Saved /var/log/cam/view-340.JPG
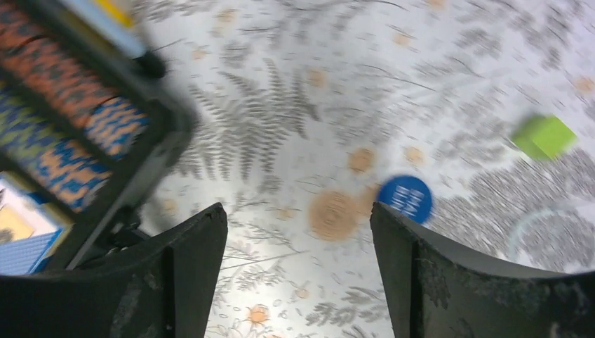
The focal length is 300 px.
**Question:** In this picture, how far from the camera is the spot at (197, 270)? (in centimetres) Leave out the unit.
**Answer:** 11.0

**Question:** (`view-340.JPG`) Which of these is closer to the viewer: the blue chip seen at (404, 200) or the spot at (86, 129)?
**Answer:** spot at (86, 129)

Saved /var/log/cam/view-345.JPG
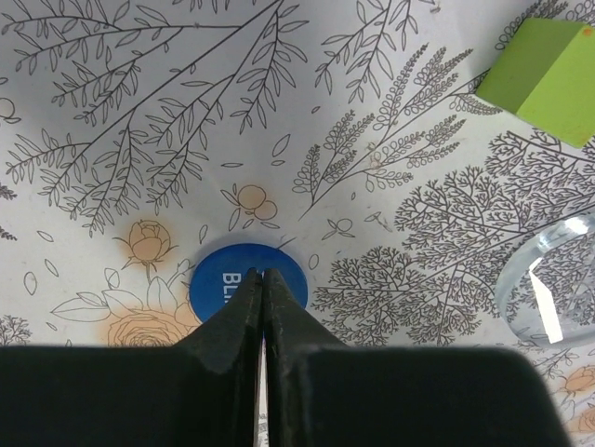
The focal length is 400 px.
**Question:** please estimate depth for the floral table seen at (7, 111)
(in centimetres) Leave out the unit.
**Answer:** 12.2

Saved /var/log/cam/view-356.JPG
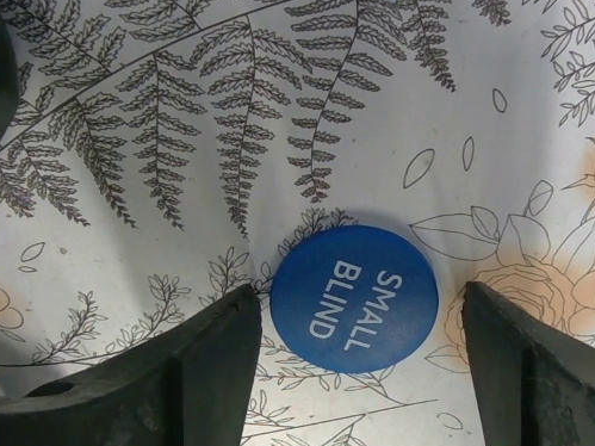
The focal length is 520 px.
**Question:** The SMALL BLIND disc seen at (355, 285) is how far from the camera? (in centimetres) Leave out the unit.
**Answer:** 14.6

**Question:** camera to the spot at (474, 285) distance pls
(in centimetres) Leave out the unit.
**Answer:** 13.5

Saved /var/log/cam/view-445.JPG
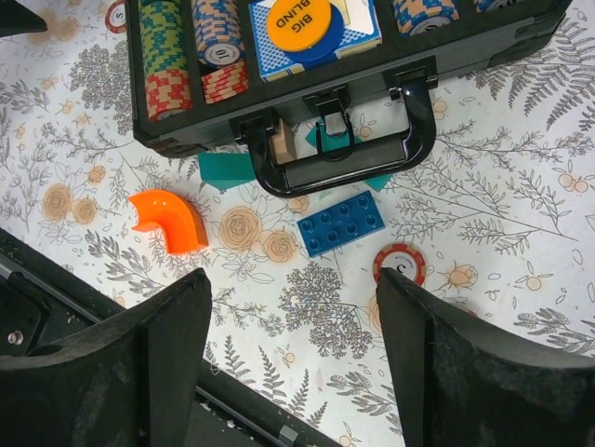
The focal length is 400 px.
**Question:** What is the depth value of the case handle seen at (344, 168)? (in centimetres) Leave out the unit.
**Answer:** 29.4

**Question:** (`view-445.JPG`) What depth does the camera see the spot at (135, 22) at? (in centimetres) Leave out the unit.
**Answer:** 35.9

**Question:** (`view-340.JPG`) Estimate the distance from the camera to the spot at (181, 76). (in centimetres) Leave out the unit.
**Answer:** 27.3

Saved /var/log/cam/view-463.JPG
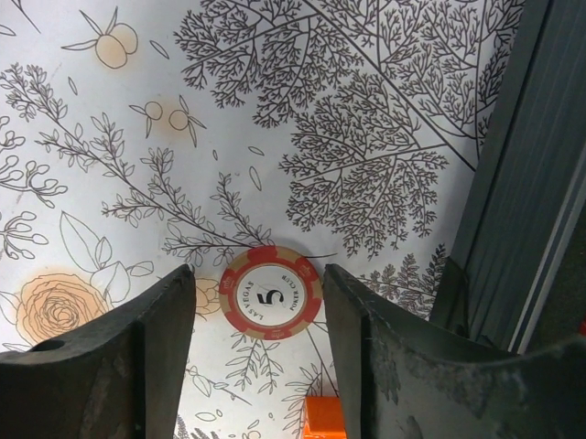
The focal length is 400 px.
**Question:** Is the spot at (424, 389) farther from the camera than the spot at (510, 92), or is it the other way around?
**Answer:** spot at (510, 92)

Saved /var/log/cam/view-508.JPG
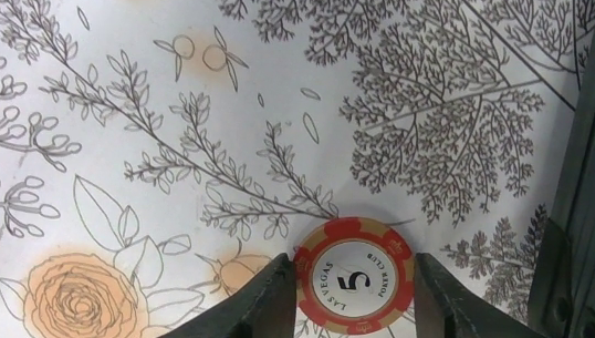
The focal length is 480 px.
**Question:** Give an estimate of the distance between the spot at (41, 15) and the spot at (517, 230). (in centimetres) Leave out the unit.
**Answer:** 15.1

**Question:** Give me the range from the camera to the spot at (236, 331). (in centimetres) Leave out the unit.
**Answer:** 8.6

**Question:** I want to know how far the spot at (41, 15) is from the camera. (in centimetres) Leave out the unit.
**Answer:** 14.4

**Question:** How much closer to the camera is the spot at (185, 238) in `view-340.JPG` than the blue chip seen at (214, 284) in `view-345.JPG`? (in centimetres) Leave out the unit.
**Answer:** 6.1

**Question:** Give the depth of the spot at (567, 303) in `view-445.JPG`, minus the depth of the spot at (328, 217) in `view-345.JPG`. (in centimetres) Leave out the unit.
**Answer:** 12.0

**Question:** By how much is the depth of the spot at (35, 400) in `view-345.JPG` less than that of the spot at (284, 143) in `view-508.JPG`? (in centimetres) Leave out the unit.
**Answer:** 11.4

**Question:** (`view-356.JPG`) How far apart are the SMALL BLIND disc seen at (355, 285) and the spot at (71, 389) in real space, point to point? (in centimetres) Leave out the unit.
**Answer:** 8.3

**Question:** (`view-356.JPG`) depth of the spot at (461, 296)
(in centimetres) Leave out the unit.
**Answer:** 14.8

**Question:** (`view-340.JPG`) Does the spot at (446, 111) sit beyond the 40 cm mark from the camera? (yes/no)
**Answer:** no

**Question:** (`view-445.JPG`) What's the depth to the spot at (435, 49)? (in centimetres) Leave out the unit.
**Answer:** 27.3

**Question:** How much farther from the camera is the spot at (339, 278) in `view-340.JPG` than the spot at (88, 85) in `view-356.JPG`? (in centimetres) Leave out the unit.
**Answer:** 14.3

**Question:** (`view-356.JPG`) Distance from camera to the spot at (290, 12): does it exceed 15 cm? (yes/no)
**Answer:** no

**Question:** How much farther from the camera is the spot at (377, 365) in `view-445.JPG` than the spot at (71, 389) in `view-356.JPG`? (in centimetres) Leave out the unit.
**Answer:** 22.1

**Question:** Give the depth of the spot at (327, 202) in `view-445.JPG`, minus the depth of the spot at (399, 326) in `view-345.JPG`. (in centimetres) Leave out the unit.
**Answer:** 14.9

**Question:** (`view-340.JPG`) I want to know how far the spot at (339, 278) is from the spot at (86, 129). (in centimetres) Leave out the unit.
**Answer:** 23.7

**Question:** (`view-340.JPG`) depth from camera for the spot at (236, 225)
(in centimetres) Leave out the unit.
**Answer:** 28.0

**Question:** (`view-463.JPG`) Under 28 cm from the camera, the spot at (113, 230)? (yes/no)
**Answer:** yes

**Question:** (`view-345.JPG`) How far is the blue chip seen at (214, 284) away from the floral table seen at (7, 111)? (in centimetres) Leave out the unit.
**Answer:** 9.3

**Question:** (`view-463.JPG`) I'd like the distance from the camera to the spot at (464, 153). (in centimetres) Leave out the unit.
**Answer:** 14.3

